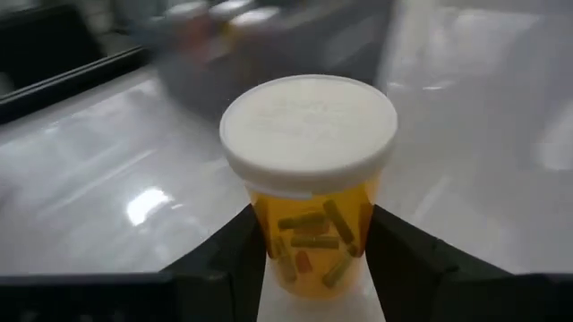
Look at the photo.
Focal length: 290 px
farther from lens, the surface at (494, 45) or the surface at (278, 265): the surface at (494, 45)
sensor-to-surface at (89, 260) distance: 15.3 cm
lens-to-surface at (243, 201) distance: 17.2 cm
the surface at (218, 106) depth (from camera): 22.0 cm
the surface at (336, 243) depth from viewpoint: 7.9 cm
the surface at (263, 161) depth from viewpoint: 6.2 cm
